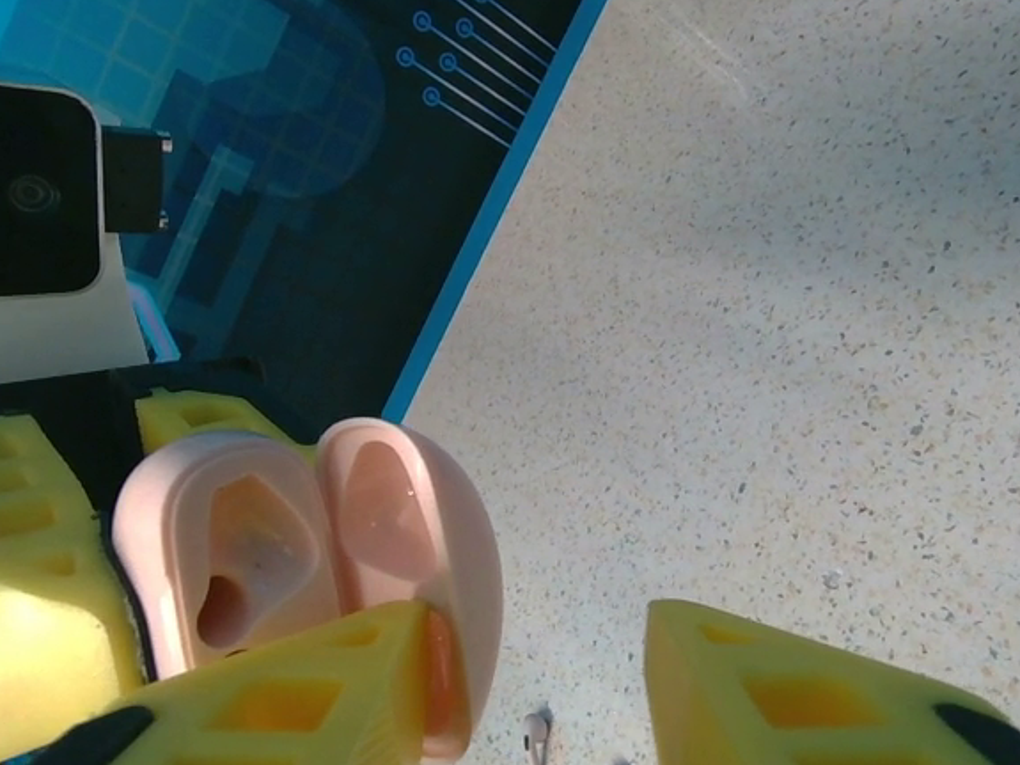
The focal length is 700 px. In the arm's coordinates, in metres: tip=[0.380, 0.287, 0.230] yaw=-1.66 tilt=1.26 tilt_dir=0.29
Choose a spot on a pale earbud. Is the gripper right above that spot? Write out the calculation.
Pale earbud: at (536, 730)
Spot straight below the gripper: (536, 632)
Offset right in the image ≈ -0.254 m
Offset up in the image ≈ 0.041 m (measured in the arm's xy plane; from this camera angle, the point appears below the landing spot)
Image right, in the arm's axes = (cos(yaw), sin(yaw)) = (cos(-1.66), sin(-1.66)) = (-0.089, -0.996)
Image up, in the arm's axes = (-sin(yaw), cos(yaw)) = (0.996, -0.089)
Move = offset right × image right + offset up × image up = -0.254 × (-0.089, -0.996) + 0.041 × (0.996, -0.089) = (0.063, 0.249) m
New position = tip + move = (0.380, 0.287) + (0.063, 0.249) = (0.443, 0.536) m
Distance to move = √(0.063² + 0.249²) = 0.257 m
Lined up (within 0.02 m)? 0.257 ≥ 0.02, so no
